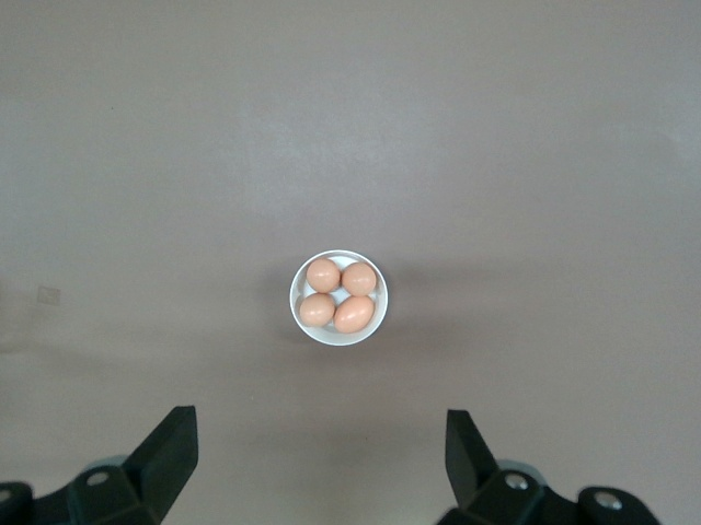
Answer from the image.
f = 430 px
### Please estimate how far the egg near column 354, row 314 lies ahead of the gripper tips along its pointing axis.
Approx. 34.8 centimeters

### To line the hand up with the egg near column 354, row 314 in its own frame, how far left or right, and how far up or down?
1.5 centimeters to the right; 4.2 centimeters down

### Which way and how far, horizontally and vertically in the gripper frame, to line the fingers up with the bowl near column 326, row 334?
1.8 centimeters to the left; 7.0 centimeters down

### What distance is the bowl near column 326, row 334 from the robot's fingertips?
Approx. 36.7 centimeters

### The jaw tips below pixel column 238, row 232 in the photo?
Yes

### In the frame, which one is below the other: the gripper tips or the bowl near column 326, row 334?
The gripper tips

